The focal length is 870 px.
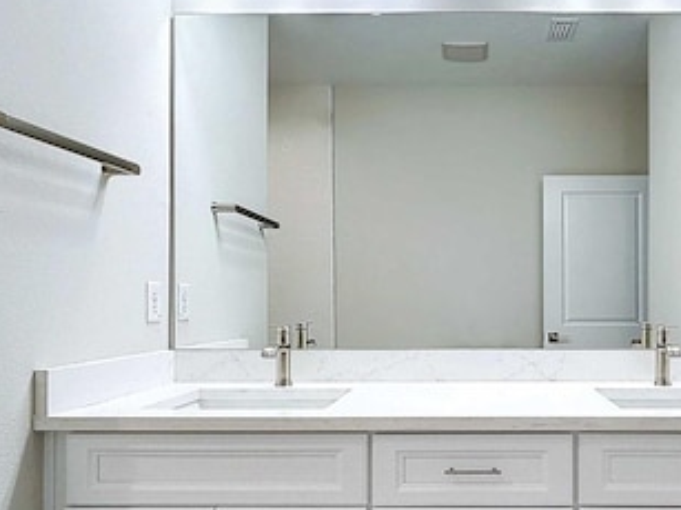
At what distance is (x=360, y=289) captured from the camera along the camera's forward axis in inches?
97.7

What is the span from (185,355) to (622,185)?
4.27ft

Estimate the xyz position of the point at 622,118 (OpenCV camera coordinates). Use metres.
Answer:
(0.78, -0.38, 2.35)

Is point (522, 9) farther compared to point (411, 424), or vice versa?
point (522, 9)

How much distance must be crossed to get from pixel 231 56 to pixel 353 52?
35 centimetres

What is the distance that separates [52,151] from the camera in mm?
1871

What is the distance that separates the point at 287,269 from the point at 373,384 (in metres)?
0.41

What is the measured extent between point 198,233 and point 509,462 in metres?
1.18

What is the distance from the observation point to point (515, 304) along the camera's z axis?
2411 mm

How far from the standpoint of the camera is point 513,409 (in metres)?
1.82

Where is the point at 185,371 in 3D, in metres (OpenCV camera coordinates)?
(-0.42, 0.32, 2.47)

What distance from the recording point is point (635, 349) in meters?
2.34

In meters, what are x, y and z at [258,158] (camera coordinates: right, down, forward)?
(-0.22, -0.27, 2.56)

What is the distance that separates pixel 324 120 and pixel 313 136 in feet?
0.18

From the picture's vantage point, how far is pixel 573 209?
239 centimetres

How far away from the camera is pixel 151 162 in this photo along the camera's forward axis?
2402 mm

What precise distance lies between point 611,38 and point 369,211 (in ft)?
2.73

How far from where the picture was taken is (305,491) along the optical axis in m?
1.77

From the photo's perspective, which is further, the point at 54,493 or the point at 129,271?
the point at 129,271

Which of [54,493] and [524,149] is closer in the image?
[54,493]

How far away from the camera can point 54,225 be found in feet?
6.16
